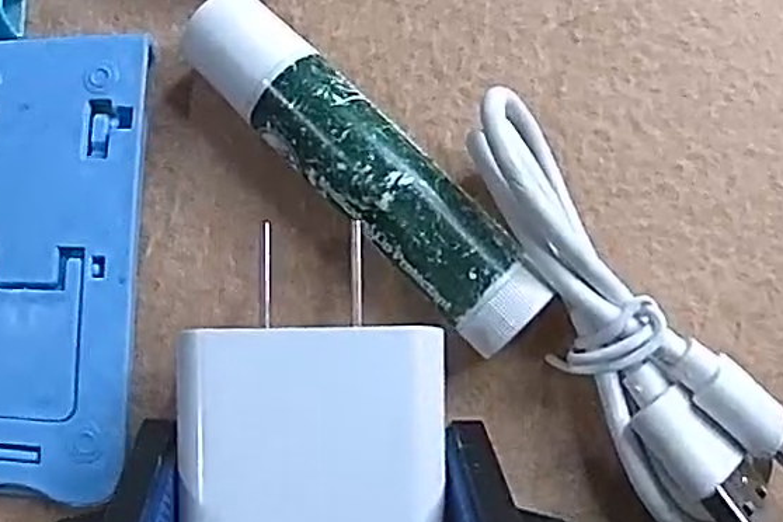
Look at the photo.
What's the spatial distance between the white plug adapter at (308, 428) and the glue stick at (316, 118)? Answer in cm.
About 4.7 cm.
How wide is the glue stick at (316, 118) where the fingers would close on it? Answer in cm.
About 1.5 cm.
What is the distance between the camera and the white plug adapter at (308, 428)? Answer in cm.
About 10.3 cm.
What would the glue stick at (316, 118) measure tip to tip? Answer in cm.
About 6.9 cm.
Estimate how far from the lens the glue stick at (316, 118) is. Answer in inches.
About 5.0 in.
